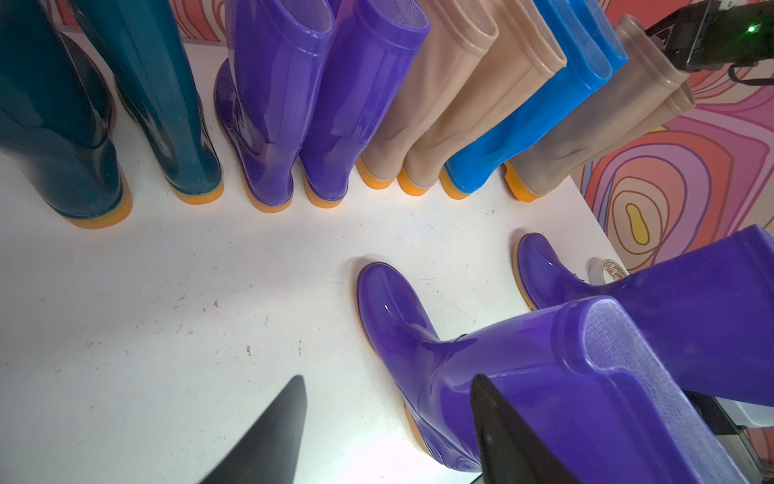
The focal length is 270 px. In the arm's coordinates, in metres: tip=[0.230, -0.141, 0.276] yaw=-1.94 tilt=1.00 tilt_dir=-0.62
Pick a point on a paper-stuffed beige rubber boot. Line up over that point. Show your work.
Paper-stuffed beige rubber boot: at (463, 27)
Going straight down, the gripper lands at: (304, 389)
Offset right in the image ≈ 0.067 m
Offset up in the image ≈ 0.257 m
Image right, in the arm's axes = (cos(yaw), sin(yaw)) = (cos(-1.94), sin(-1.94)) = (-0.361, -0.933)
Image up, in the arm's axes = (-sin(yaw), cos(yaw)) = (0.933, -0.361)
Move = offset right × image right + offset up × image up = 0.067 × (-0.361, -0.933) + 0.257 × (0.933, -0.361) = (0.216, -0.155) m
New position = tip + move = (0.230, -0.141) + (0.216, -0.155) = (0.446, -0.296) m
Distance to move = √(0.216² + (-0.155)²) = 0.266 m
Lined up already (within 0.02 m)? 0.266 ≥ 0.02, so no
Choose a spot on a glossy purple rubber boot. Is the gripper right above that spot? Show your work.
Glossy purple rubber boot: at (697, 301)
Going straight down, the gripper lands at: (304, 389)
Offset right in the image ≈ 0.389 m
Offset up in the image ≈ 0.081 m
Image right, in the arm's axes = (cos(yaw), sin(yaw)) = (cos(-1.94), sin(-1.94)) = (-0.361, -0.933)
Image up, in the arm's axes = (-sin(yaw), cos(yaw)) = (0.933, -0.361)
Move = offset right × image right + offset up × image up = 0.389 × (-0.361, -0.933) + 0.081 × (0.933, -0.361) = (-0.065, -0.392) m
New position = tip + move = (0.230, -0.141) + (-0.065, -0.392) = (0.165, -0.533) m
Distance to move = √((-0.065)² + (-0.392)²) = 0.397 m
Lined up (within 0.02 m)? 0.397 ≥ 0.02, so no
